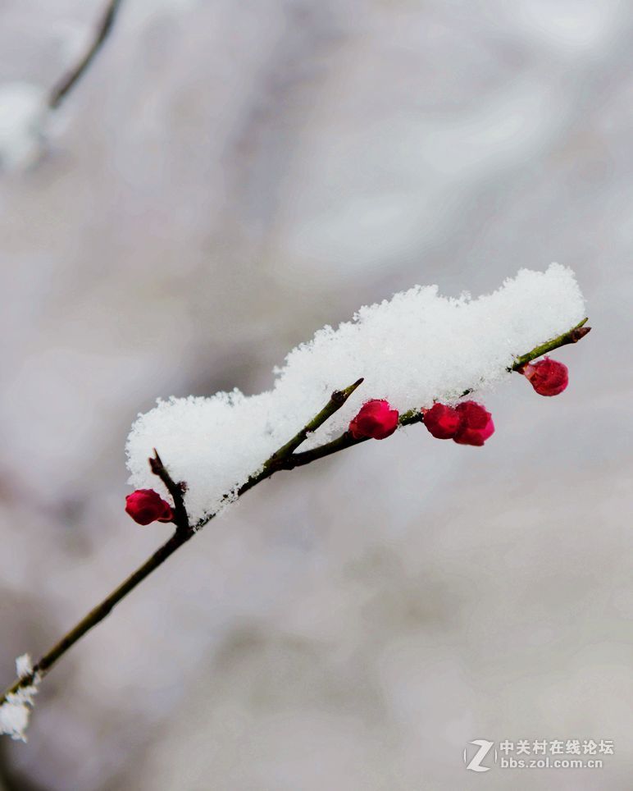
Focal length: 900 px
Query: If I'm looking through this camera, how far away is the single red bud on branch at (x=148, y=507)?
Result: Around 134 mm.
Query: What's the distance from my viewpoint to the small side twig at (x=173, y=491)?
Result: Depth: 127 mm.
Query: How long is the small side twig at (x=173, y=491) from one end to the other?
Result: 13 mm or so.
